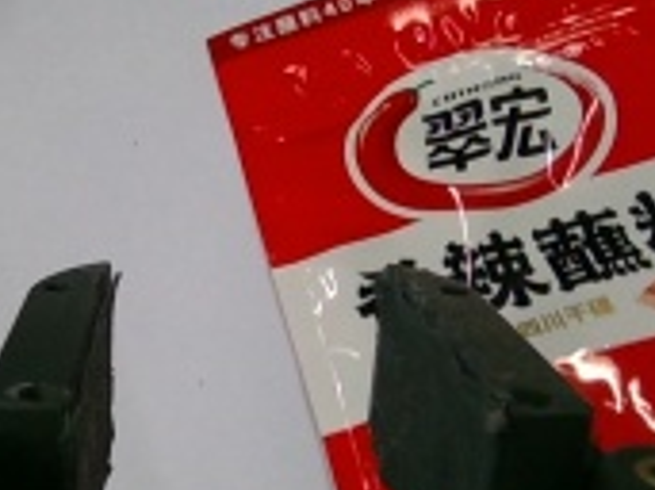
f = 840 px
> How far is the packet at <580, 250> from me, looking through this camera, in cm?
About 27 cm
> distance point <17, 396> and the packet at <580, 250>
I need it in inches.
About 9 in
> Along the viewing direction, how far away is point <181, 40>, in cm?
About 33 cm
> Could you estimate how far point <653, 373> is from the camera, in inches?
About 10 in
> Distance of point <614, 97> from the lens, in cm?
About 30 cm
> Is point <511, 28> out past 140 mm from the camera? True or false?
True
